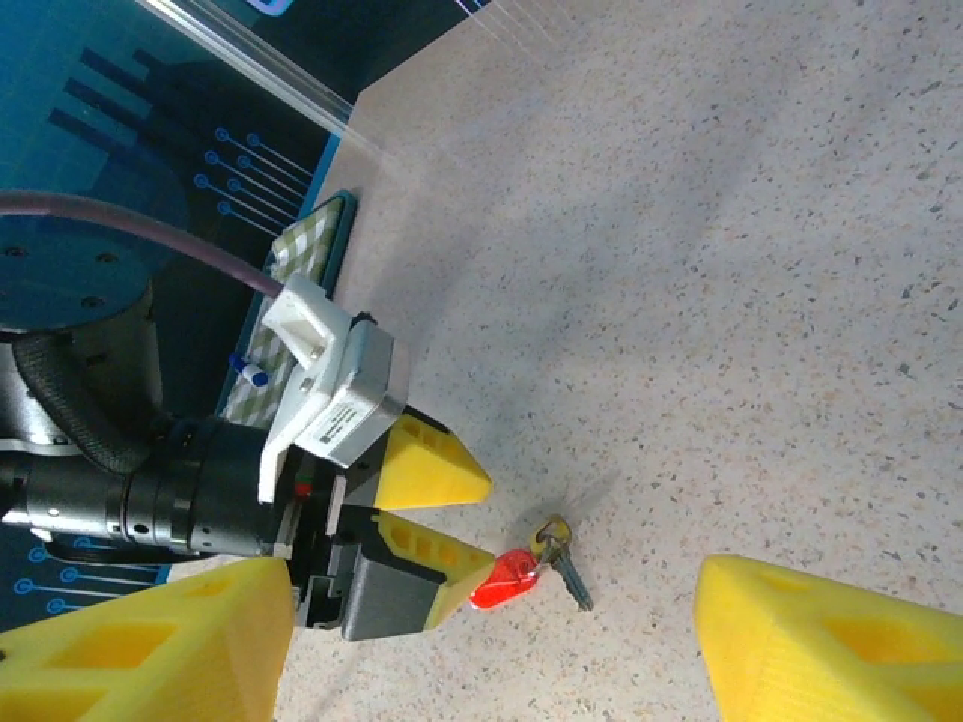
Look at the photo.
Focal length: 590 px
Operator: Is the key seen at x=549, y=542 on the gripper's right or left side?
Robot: From what I can see, right.
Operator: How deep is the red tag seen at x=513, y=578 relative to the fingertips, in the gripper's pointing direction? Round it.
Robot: Around 16 centimeters forward.
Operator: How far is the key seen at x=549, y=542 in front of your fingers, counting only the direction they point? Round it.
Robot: That'd be 17 centimeters.
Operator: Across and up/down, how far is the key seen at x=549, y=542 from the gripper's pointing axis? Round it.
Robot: Move 3 centimeters right and 14 centimeters down.
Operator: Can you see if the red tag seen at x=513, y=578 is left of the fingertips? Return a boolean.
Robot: False
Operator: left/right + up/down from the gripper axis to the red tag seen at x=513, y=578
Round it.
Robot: Shift 1 centimeter right and 16 centimeters down.
